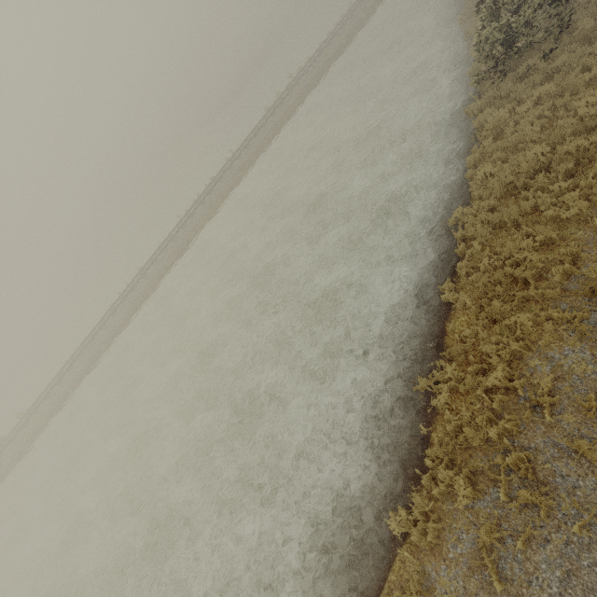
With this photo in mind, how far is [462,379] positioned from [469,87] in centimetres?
1362

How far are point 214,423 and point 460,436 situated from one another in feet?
31.4

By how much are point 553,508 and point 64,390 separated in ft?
100

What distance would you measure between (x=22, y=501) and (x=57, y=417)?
18.5 feet

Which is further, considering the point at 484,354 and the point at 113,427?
the point at 113,427

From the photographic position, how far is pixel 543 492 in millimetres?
5117

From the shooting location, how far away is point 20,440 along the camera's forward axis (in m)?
23.4

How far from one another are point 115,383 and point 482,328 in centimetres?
2323

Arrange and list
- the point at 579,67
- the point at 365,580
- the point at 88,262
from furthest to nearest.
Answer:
the point at 88,262
the point at 579,67
the point at 365,580

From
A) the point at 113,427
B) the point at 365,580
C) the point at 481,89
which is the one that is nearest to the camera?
the point at 365,580

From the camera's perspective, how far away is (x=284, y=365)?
38.5ft

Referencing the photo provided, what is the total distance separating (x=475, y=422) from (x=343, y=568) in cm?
450

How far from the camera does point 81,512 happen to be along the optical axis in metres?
15.3

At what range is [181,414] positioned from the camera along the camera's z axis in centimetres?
1434

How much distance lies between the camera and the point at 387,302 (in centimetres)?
1011

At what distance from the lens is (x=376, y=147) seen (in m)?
16.0

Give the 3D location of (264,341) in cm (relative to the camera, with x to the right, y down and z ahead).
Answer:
(-152, 193, 1329)

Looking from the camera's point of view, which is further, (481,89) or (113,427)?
(113,427)

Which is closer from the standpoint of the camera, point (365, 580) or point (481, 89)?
point (365, 580)

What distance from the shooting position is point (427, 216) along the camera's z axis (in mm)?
11008

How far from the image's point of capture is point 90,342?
2597 centimetres

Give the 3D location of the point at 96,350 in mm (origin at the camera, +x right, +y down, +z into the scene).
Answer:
(-16829, 4314, 24875)
